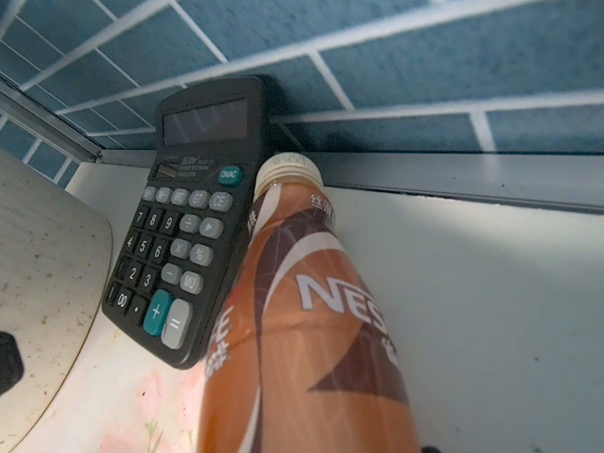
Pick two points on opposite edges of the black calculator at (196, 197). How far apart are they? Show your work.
True span ≈ 14.7 cm
Edge pixels: (152, 352), (230, 79)
Span in pixels = √((230 − 152)² + (352 − 79)²) = 284 px
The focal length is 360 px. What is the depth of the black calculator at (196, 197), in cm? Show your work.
Distance = focal length × true span ÷ span in pixels = 360 × 14.7 ÷ 284 = 18.6 cm
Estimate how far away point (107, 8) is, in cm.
20.7
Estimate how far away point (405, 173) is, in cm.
18.3
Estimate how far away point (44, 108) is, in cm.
47.4
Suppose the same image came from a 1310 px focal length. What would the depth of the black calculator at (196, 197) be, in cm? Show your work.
Distance = focal length × true span ÷ span in pixels = 1310 × 14.7 ÷ 284 = 67.8 cm
